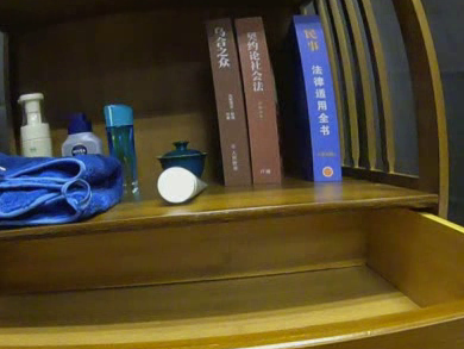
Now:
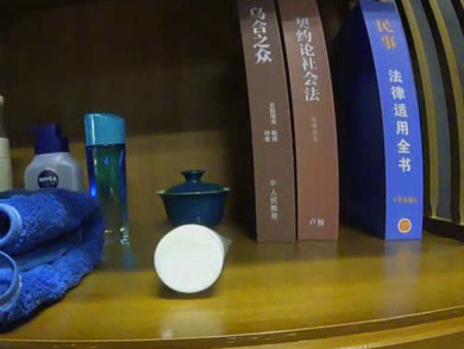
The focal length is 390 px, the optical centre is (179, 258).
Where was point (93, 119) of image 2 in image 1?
[110, 109]
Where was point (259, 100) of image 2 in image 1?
[222, 92]
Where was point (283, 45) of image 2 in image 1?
[238, 53]
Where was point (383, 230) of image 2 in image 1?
[312, 175]
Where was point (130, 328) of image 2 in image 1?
[147, 215]
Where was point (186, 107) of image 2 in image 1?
[174, 96]
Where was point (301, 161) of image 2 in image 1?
[251, 131]
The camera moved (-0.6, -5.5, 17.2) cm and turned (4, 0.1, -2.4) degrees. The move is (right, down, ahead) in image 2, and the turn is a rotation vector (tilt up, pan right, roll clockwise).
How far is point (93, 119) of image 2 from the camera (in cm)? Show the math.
Same point in image 1: (110, 109)
Lens distortion: too large to triangulate
Depth ≈ 33.9 cm
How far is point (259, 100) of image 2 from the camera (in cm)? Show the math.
Same point in image 1: (222, 92)
Lens distortion: too large to triangulate
Depth ≈ 29.8 cm
